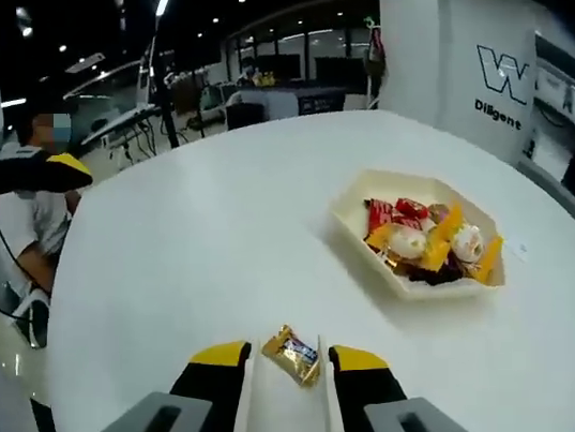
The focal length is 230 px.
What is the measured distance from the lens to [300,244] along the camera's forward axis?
0.746 feet

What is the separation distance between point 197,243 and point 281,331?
140 mm

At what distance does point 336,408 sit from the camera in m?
0.050

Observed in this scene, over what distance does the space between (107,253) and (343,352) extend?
30.2cm

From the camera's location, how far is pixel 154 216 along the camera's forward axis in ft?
0.944

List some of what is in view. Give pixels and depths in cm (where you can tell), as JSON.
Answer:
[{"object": "snack tray", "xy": [359, 238]}, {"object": "small gold-wrapped candy", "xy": [291, 357], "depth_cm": 13.2}, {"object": "white table", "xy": [198, 243], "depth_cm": 23.5}]

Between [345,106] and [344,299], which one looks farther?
[345,106]

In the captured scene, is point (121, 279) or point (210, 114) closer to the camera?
point (121, 279)

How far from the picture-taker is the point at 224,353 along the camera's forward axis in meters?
0.081

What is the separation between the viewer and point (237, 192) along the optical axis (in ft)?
1.050

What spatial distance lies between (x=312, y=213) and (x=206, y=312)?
163mm

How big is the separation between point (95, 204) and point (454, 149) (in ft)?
3.061

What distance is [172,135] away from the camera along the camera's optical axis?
2.659 ft

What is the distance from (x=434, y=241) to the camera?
0.554ft

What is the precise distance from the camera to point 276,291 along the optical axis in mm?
184

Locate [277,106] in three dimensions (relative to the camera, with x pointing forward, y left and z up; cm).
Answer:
(218.0, 9.8, 115.2)

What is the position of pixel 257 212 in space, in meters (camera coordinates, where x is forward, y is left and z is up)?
(0.276, 0.037, 0.004)
